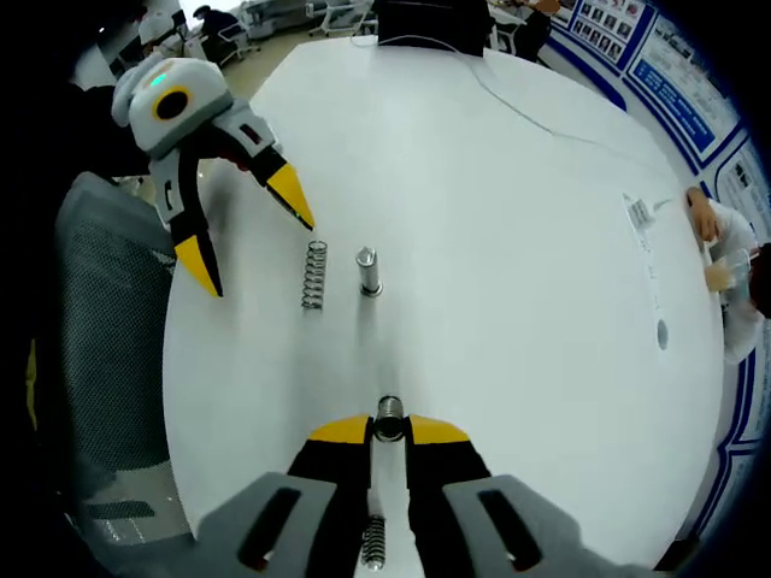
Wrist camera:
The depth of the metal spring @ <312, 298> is 0.189 meters.
